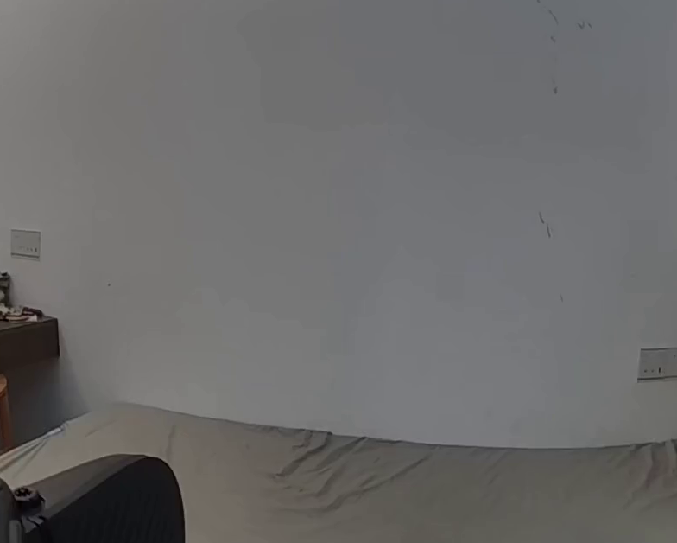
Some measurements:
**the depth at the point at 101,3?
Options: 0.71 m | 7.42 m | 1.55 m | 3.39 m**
1.55 m

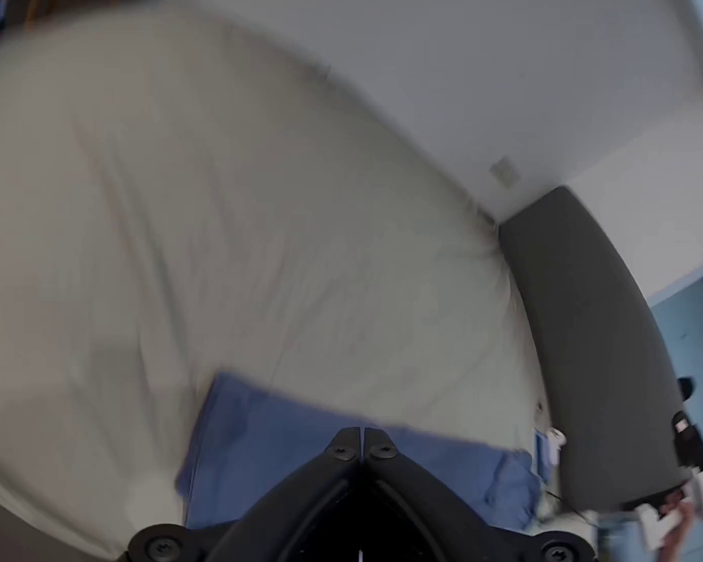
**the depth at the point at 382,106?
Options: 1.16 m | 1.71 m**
1.16 m

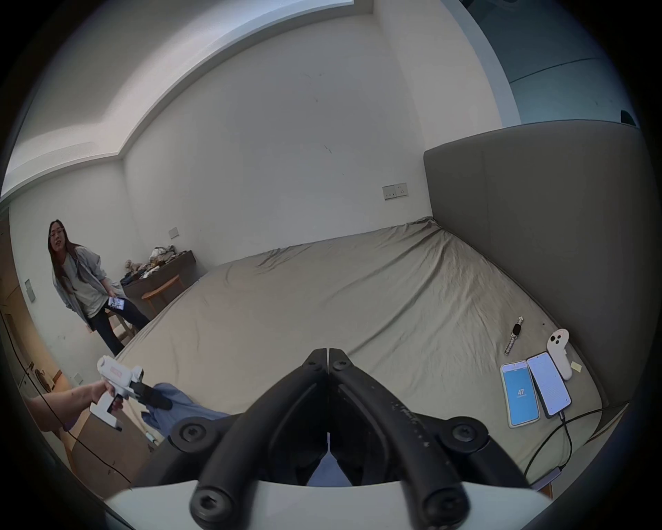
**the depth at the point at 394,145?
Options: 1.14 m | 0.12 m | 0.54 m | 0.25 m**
1.14 m

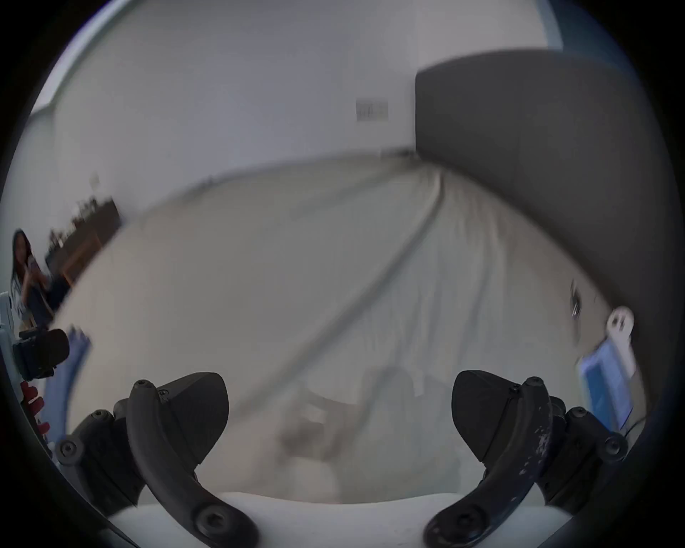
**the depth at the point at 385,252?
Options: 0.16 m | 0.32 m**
0.32 m

